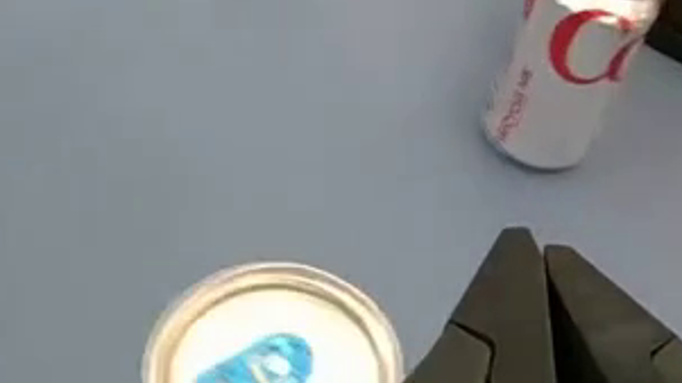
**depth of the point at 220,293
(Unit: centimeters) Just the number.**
17.3

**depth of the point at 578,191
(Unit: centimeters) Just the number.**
40.2

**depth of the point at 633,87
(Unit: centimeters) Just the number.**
47.9

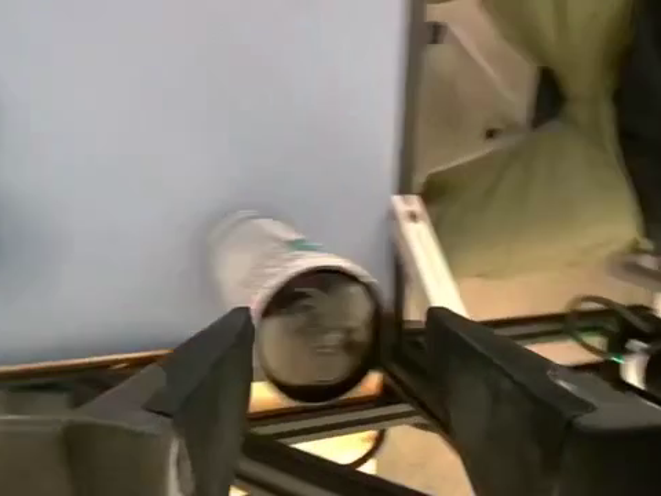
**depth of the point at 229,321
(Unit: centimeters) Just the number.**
9.6

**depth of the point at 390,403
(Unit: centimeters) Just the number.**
32.1

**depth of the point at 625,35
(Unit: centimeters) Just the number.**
43.3

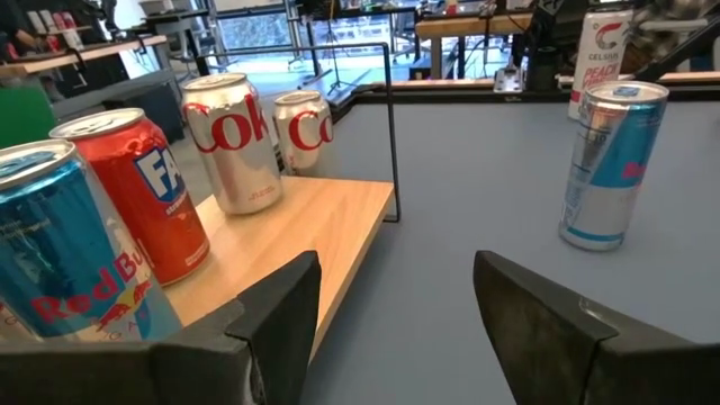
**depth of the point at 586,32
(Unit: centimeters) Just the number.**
53.4

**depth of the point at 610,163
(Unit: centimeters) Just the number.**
28.2

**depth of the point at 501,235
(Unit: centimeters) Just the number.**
36.3

